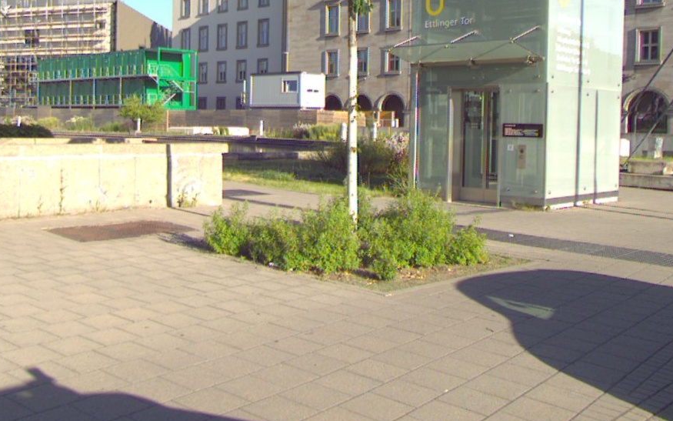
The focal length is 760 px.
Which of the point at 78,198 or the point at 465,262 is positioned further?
the point at 78,198

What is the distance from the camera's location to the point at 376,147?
19.7 m

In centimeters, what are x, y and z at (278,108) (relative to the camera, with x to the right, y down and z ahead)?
(-482, -803, 6199)

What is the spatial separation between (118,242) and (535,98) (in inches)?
340

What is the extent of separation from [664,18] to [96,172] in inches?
2108

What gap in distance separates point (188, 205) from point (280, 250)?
425 cm

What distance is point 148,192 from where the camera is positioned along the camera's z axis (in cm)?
1098

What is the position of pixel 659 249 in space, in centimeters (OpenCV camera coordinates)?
(367, 40, 962)

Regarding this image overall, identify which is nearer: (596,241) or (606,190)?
(596,241)

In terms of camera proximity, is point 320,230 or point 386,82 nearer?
point 320,230

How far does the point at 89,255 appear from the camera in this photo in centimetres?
721

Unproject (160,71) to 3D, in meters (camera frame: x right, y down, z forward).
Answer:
(-17.05, -12.96, 71.82)

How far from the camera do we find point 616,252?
9282 millimetres

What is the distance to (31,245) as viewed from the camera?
7.48 meters

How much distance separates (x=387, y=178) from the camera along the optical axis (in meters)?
18.5

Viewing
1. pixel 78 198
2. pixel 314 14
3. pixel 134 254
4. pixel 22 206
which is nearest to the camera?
pixel 134 254

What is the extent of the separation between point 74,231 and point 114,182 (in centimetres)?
200

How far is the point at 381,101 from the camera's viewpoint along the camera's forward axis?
70853mm

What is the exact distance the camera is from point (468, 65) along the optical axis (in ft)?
48.5

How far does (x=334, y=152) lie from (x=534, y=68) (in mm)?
6718

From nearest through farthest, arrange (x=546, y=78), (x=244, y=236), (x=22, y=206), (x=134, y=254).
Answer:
(x=134, y=254) < (x=244, y=236) < (x=22, y=206) < (x=546, y=78)

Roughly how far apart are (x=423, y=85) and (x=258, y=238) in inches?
330

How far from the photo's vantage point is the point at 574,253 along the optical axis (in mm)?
9097
